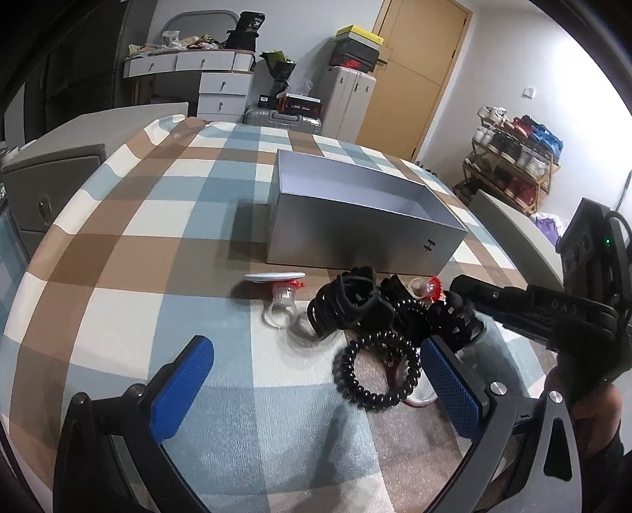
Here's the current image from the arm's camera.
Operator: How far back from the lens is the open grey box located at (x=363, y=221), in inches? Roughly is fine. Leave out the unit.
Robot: 7
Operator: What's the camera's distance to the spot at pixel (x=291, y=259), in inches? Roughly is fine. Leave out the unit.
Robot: 8
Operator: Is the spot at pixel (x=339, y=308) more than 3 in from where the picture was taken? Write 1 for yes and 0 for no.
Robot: 1
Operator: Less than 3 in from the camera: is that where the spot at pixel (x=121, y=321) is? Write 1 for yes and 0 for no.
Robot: 0
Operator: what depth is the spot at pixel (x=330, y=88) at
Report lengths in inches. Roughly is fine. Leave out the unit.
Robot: 52
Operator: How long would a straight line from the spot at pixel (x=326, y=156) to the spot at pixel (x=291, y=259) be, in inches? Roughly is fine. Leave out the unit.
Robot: 13
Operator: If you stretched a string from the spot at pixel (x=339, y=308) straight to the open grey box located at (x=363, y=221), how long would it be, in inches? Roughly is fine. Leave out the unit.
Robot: 3
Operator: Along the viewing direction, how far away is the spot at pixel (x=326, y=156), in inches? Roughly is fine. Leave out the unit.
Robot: 17
